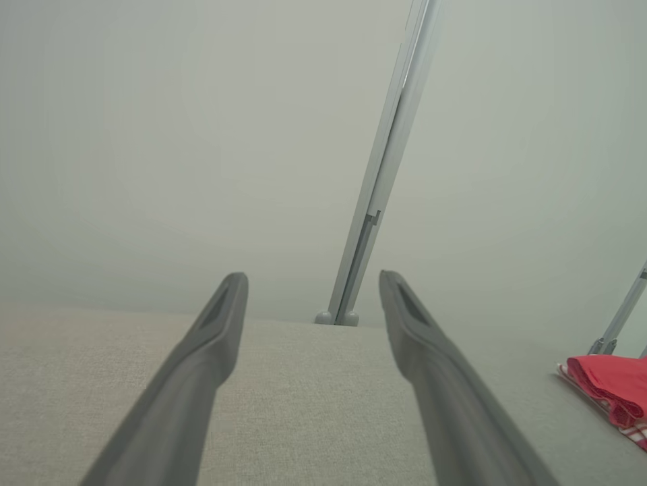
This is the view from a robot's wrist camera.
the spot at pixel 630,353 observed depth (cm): 103.0
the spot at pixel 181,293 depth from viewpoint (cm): 66.4
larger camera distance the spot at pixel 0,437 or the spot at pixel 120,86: spot at pixel 120,86
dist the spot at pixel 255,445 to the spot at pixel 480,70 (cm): 79.9
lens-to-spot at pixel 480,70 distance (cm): 70.6
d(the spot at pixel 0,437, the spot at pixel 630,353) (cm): 150.5
